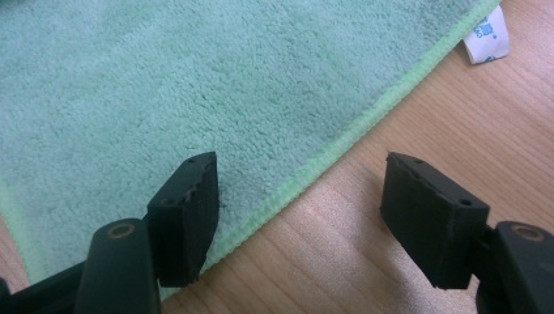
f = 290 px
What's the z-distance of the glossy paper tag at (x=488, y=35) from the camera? about 139 mm
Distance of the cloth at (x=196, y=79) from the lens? about 137 mm
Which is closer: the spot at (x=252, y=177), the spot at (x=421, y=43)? the spot at (x=252, y=177)
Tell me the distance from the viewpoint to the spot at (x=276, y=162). about 121 mm
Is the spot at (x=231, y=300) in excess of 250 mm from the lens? no
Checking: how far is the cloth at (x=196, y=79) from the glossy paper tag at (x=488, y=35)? about 145 mm
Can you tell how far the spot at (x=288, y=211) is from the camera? about 114 mm
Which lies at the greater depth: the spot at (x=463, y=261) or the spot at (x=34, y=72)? the spot at (x=34, y=72)
